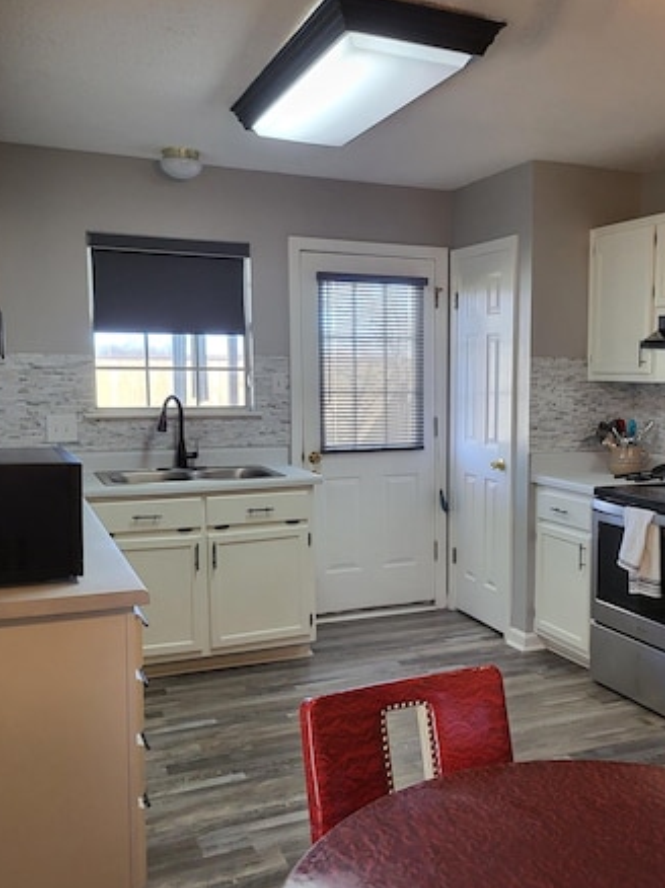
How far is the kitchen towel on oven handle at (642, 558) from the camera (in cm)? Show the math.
Endpoints: (639, 508), (639, 595)
Physical size ≈ 34.4 cm
Size in the image = 595 - 508 = 87 px
Focal length ≈ 850 px
Depth = focal length * physical size / size in the image = 850 * 34.4 / 87 = 336.1 cm
